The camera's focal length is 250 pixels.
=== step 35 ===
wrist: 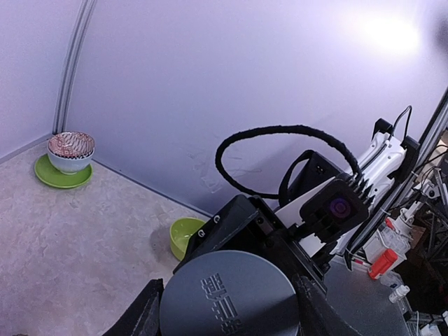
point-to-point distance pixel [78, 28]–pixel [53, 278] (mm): 630
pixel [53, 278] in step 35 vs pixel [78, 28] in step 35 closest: pixel [53, 278] in step 35
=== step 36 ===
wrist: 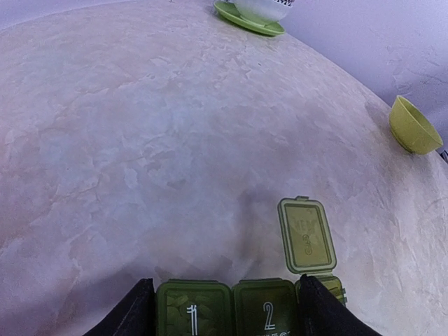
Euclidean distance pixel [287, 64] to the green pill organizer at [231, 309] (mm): 344
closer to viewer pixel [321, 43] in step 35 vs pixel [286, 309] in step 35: pixel [286, 309] in step 35
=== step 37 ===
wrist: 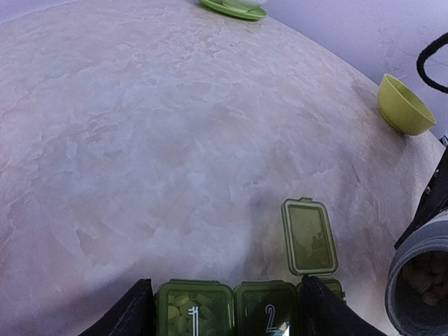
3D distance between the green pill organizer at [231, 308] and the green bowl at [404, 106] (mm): 334
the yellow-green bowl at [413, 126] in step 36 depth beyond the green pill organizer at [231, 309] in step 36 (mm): 205
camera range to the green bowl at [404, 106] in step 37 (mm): 268
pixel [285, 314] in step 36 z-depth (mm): 85
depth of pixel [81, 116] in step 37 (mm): 148
